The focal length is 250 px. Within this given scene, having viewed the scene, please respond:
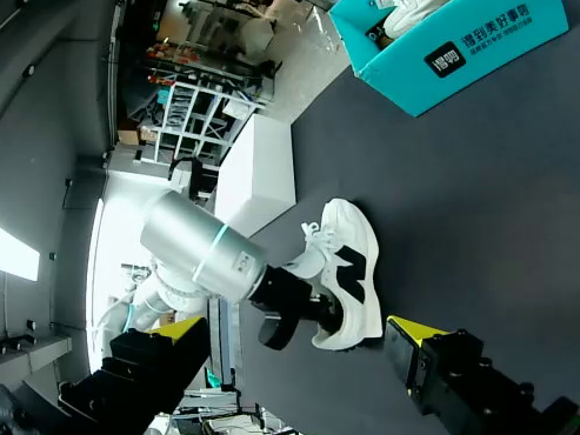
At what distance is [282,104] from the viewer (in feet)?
9.536

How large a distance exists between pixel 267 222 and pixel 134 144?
15.479ft

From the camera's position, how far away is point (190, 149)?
4477mm

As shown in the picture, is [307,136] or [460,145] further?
[307,136]

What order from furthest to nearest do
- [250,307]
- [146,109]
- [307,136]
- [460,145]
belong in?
[146,109] → [250,307] → [307,136] → [460,145]

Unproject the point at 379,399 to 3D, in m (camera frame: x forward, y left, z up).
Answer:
(0.347, -0.165, -0.337)

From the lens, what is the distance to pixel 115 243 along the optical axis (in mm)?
3781

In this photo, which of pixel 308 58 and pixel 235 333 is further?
pixel 308 58

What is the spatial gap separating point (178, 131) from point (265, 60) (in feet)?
6.694

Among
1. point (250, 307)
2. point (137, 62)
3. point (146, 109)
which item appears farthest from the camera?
point (146, 109)

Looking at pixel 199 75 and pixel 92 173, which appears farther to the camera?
pixel 92 173

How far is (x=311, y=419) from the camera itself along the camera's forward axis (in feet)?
1.593

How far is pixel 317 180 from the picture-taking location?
64.1 centimetres

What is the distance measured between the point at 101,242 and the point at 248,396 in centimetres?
444.7

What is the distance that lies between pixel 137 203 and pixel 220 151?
6.396 ft

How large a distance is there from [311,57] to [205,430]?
4.072m

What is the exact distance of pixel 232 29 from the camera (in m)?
4.122

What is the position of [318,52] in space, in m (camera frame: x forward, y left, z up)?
(2.357, -0.304, 1.895)

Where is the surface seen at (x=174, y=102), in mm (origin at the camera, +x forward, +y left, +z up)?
(3139, 1730, 1736)

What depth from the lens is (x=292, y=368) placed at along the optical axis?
599 mm

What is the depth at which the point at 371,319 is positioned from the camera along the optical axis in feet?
1.267

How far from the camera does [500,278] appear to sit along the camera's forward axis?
23.2 cm

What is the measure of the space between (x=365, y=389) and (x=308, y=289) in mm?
256
